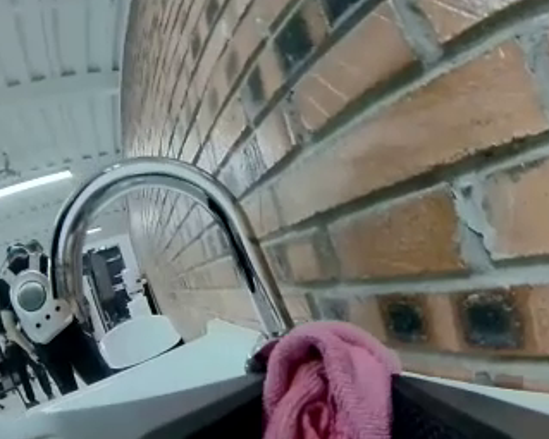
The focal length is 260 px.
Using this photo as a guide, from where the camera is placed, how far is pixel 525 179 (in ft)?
0.288

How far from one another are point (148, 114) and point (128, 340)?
1.981m

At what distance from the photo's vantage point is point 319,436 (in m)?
0.073

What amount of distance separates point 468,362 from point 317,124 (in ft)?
0.691

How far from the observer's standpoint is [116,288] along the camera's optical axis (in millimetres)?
3916

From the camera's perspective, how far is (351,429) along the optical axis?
0.070 meters

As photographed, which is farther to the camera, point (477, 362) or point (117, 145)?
point (117, 145)

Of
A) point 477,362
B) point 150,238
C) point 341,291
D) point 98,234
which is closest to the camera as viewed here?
point 477,362

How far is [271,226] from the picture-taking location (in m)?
0.304

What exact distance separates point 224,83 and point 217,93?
28 mm

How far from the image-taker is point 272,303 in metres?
0.187

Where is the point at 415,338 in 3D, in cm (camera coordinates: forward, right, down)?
(16.0, 10.2, 8.8)

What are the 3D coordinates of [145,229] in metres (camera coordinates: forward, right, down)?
(1.876, -0.941, 0.061)

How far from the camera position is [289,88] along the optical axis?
0.739 feet

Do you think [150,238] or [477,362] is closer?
[477,362]

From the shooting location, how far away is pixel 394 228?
162mm

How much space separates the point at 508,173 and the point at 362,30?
0.130 metres

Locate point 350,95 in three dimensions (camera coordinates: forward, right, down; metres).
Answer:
(0.172, 0.050, -0.089)

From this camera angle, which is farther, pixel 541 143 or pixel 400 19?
pixel 400 19

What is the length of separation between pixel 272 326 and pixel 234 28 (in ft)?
1.082

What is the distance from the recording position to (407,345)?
6.62 inches

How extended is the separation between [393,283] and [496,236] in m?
0.083

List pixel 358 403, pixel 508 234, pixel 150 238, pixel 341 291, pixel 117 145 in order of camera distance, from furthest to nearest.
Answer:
1. pixel 117 145
2. pixel 150 238
3. pixel 341 291
4. pixel 508 234
5. pixel 358 403
